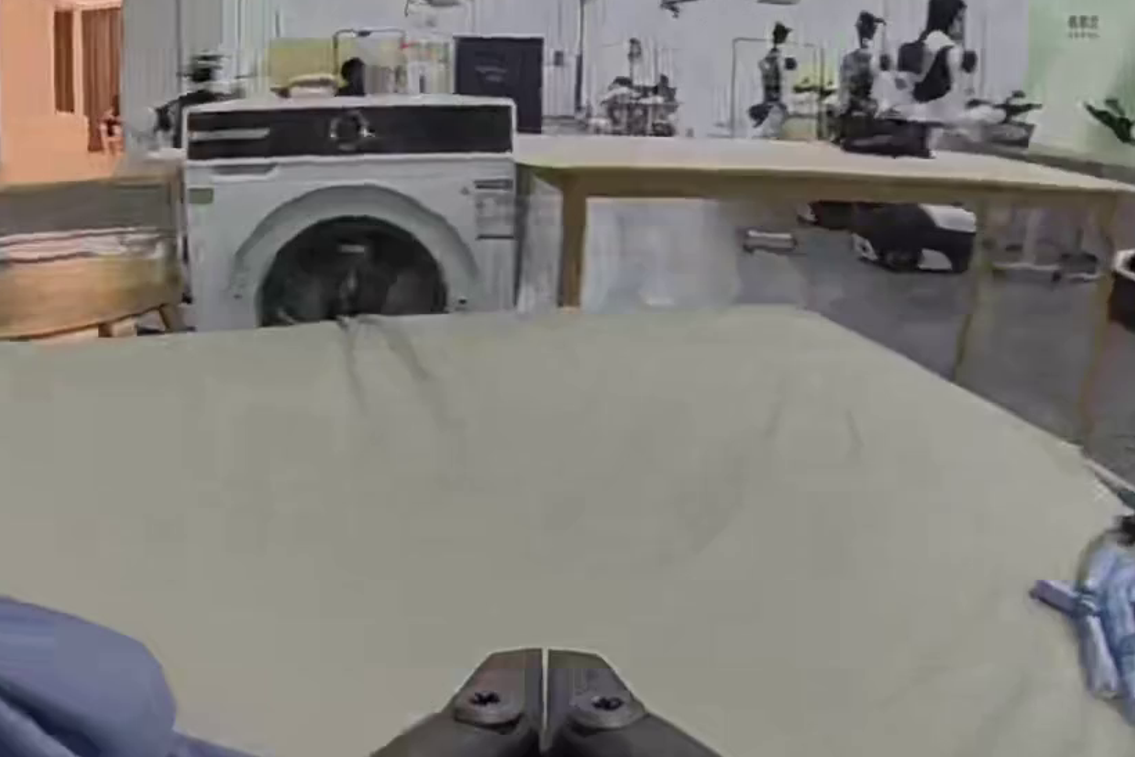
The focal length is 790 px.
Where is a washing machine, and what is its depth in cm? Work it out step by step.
Position in the image: (314, 206)
Edge pixels: (186, 215), (516, 205)
Size in the image = √((516 - 186)² + (215 - 205)²) = 330 px
True size ≈ 58.3 cm
Depth = focal length · true size / size in the image = 790 · 58.3 / 330 = 139.6 cm
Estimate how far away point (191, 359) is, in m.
0.831
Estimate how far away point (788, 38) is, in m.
6.419
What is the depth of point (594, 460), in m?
0.617
